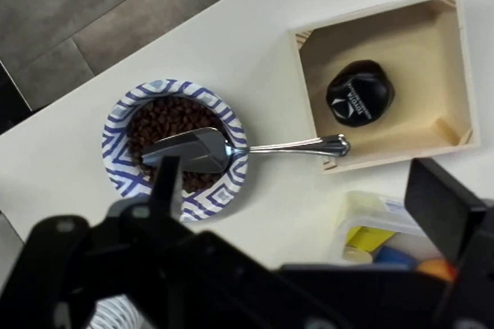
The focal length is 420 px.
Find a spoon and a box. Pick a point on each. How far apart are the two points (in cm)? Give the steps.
Spoon: pixel (201, 146), depth ≈ 43.0 cm
Box: pixel (405, 34), depth ≈ 38.8 cm
Difference in the image plane ≈ 21.7 cm
Depth difference = 43.0 − 38.8 = 4.2 cm
Distance = √(difference in the image plane² + depth difference²) = √(21.7² + 4.2²) = 22.1 cm
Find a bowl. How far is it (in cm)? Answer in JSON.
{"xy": [206, 201], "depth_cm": 43.8}
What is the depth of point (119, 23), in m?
1.371
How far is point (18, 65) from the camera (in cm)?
148.0
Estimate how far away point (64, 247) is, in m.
0.099
